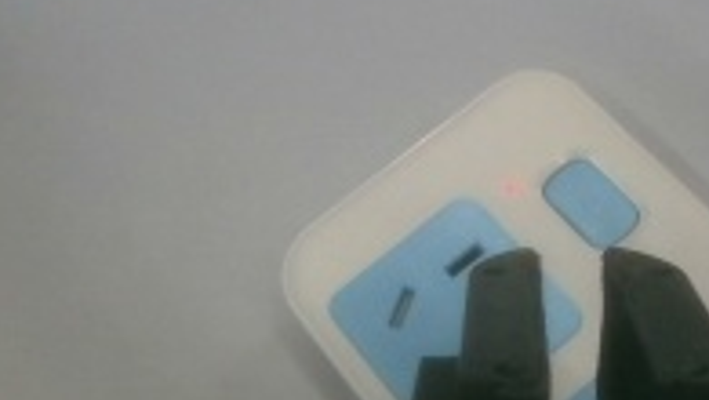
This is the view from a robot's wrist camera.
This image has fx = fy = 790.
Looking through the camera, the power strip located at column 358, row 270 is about 14.7 cm away.
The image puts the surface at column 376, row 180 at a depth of 15.5 cm.
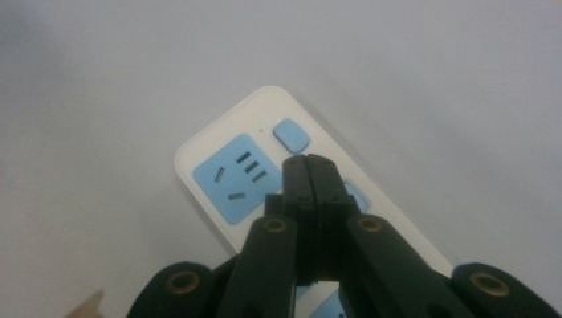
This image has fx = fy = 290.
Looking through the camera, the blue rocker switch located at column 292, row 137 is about 14.4 cm away.
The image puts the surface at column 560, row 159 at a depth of 17.4 cm.
